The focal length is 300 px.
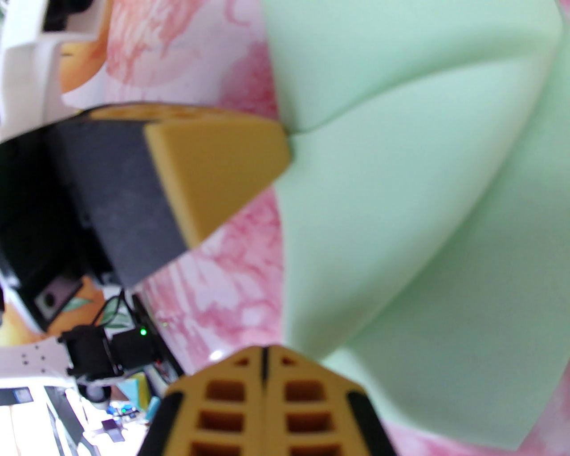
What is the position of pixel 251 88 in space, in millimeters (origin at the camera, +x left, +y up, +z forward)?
(7, 52, 112)

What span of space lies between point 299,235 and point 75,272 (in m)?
0.085

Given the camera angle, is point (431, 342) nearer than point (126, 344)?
Yes

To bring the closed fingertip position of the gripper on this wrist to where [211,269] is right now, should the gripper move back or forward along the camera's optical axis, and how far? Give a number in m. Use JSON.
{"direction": "forward", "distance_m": 0.083}

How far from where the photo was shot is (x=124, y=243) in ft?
0.268

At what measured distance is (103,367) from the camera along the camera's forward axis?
0.301 meters

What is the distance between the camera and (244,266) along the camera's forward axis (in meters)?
0.141

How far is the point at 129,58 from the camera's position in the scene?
272 mm

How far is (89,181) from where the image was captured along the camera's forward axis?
7.3 cm

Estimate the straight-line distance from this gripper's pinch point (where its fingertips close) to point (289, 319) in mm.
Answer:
25

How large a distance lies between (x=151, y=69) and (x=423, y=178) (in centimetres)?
22.7

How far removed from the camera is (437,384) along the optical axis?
0.067 meters

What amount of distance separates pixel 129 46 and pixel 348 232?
32.9cm

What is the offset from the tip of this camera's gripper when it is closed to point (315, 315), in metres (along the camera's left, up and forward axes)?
(-0.014, 0.015, 0.010)

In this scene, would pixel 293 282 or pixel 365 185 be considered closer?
pixel 365 185

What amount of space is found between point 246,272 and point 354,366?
6.8cm

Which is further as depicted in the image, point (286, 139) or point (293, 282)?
point (293, 282)

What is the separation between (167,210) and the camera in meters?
0.074

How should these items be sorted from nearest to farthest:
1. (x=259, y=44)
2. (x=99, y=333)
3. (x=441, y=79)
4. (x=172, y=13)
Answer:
(x=441, y=79) → (x=259, y=44) → (x=172, y=13) → (x=99, y=333)

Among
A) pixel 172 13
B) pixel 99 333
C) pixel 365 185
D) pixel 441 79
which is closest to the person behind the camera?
pixel 441 79

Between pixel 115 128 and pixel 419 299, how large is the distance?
9.1 cm

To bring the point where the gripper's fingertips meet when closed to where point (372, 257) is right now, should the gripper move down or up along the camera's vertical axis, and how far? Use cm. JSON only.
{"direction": "up", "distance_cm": 3.8}

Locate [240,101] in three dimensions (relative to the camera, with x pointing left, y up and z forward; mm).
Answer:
(12, 49, 119)

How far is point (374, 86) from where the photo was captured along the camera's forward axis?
0.227 ft

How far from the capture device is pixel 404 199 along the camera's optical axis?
0.227 ft

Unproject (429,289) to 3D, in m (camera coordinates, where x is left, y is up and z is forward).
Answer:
(-0.042, -0.019, 0.068)

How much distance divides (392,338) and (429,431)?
0.139 feet
